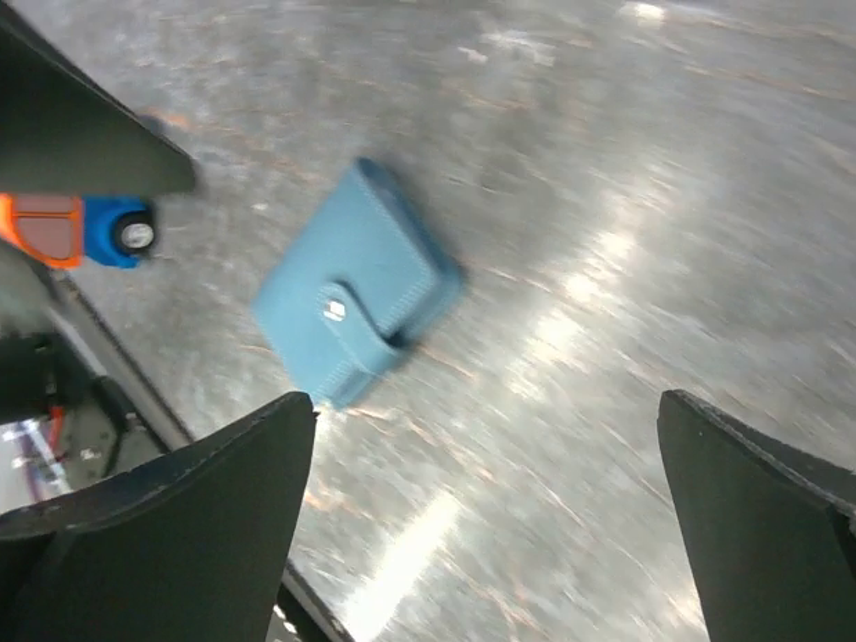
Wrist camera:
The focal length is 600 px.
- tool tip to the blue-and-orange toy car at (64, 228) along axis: 18.7 centimeters
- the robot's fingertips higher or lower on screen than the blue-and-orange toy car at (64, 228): lower
